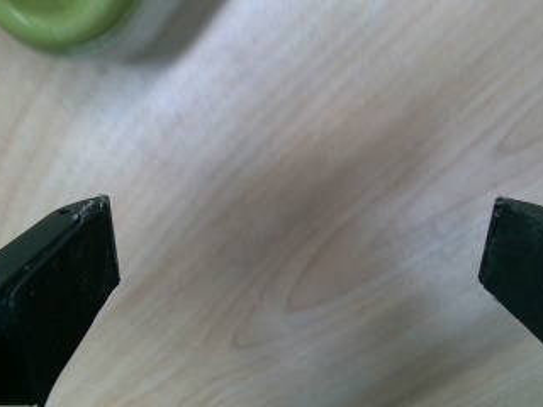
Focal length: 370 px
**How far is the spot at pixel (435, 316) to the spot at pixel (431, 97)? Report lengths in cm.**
About 7.8 cm

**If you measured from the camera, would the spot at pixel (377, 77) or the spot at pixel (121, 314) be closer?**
The spot at pixel (377, 77)

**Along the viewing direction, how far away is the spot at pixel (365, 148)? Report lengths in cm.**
About 12.3 cm

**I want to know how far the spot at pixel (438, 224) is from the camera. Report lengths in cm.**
About 12.8 cm

